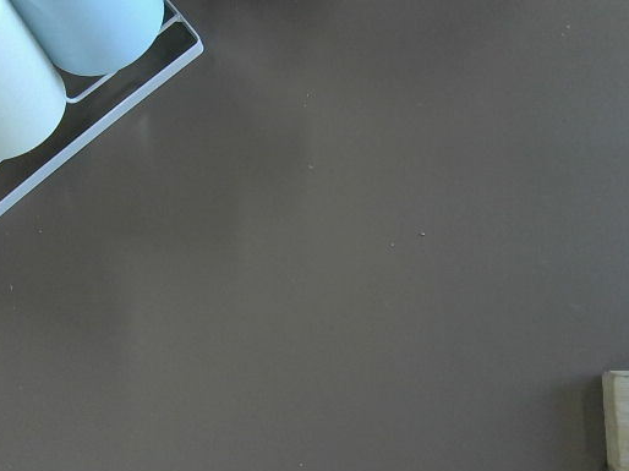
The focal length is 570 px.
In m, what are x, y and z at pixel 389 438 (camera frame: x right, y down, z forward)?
(0.049, 0.134, 0.378)

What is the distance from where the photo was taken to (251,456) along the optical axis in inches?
14.83

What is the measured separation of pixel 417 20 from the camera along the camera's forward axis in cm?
41.1

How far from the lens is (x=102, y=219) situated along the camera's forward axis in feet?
1.292

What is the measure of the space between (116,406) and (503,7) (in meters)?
0.389

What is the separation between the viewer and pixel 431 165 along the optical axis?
1.309 ft

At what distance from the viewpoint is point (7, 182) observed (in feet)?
1.292

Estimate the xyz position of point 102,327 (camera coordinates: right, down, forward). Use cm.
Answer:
(-14.5, 6.3, 38.6)

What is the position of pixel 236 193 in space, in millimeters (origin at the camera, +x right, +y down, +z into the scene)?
(-54, -29, 396)

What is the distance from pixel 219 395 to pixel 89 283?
11.8 cm

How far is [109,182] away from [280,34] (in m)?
0.162

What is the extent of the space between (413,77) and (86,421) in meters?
0.326

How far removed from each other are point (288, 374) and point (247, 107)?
0.189 meters

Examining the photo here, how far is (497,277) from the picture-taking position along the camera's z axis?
39.1 cm

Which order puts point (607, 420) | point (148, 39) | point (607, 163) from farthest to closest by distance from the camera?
point (607, 163)
point (607, 420)
point (148, 39)

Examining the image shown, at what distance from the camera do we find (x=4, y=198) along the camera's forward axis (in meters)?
0.393

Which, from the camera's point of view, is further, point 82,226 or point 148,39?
point 82,226

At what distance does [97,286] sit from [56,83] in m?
0.143

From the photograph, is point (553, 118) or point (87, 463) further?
point (553, 118)

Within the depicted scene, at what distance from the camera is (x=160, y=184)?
397mm

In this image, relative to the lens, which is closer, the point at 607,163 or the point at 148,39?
the point at 148,39

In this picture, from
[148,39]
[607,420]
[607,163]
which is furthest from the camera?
[607,163]

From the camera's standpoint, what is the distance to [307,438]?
1.240 ft
